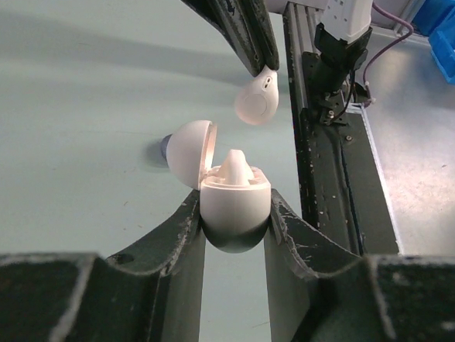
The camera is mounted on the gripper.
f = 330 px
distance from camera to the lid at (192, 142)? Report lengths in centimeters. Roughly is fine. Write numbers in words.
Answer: twelve centimetres
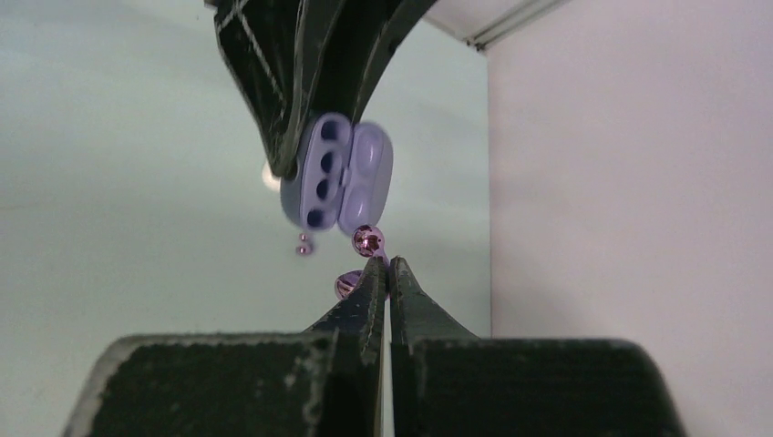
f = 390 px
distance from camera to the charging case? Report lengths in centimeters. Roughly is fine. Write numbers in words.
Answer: twenty centimetres
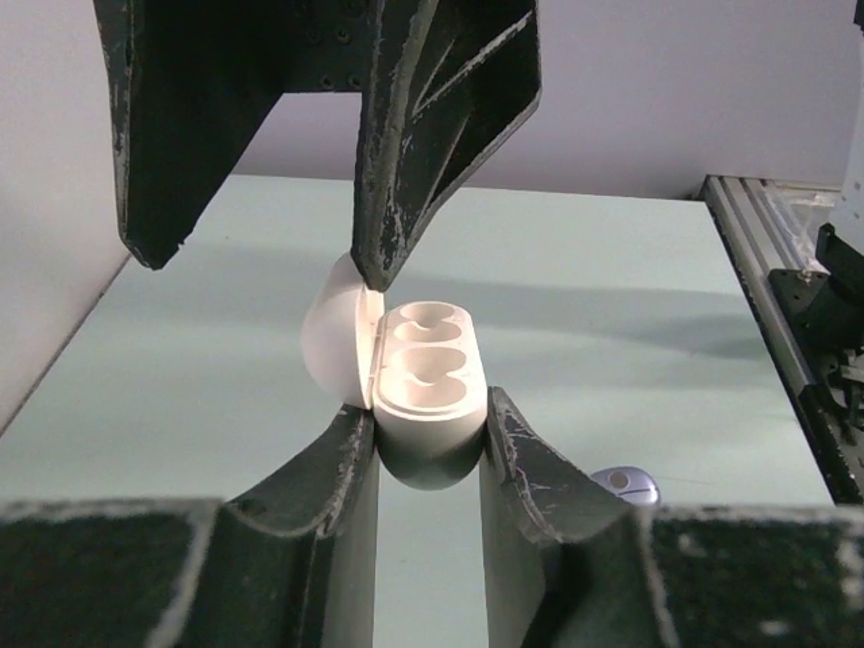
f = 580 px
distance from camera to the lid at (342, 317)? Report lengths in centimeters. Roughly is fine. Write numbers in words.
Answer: twelve centimetres
